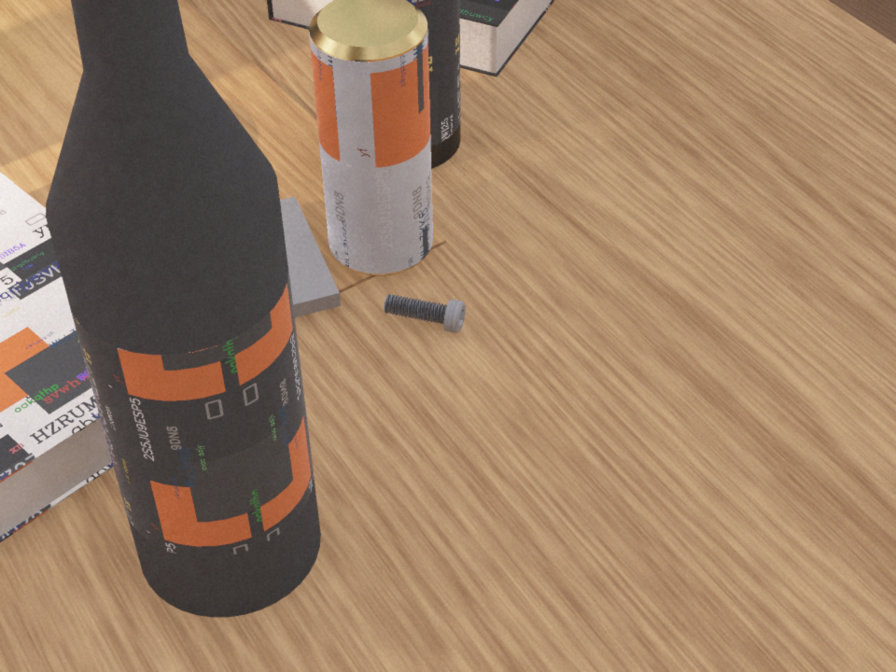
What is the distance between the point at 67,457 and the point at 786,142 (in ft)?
1.396

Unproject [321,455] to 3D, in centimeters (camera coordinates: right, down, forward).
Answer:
(-5.6, 5.3, 63.4)

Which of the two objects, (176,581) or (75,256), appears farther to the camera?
(176,581)

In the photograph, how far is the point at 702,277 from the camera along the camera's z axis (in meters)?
0.714

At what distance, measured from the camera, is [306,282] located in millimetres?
699

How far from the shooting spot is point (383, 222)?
26.99 inches

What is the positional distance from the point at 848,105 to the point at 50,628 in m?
0.520

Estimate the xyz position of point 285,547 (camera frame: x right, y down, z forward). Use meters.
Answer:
(-0.064, 0.083, 0.562)

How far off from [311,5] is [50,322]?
1.017ft

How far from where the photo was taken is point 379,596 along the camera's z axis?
22.85 inches

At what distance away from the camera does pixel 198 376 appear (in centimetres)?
47.8

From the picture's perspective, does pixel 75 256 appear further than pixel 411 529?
No

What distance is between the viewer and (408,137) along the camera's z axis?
65.7 cm

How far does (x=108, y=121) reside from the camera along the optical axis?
42.7cm

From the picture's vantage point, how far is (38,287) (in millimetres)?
663

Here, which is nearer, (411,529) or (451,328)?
(411,529)

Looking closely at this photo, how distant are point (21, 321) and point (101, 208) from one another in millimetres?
229
